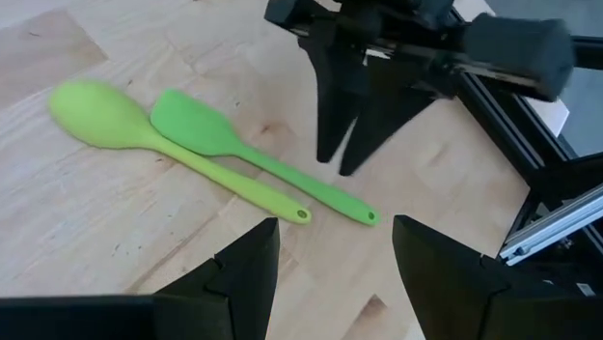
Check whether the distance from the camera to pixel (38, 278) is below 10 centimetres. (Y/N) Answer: N.
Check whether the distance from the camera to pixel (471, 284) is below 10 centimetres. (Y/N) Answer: Y.
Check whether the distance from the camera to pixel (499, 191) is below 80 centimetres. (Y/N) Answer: Y.
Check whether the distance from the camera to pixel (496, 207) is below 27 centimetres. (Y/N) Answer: N.
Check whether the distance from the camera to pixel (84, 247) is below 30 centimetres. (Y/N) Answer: Y.
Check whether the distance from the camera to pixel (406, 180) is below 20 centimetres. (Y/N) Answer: N.
